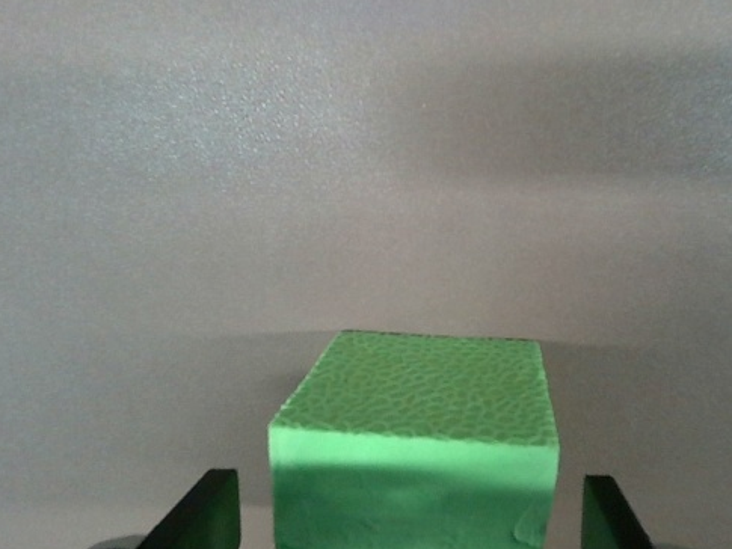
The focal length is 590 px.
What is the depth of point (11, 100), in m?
0.167
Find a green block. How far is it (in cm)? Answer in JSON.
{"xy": [415, 442], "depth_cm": 12.2}
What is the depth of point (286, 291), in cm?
17.8
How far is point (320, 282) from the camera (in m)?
0.177
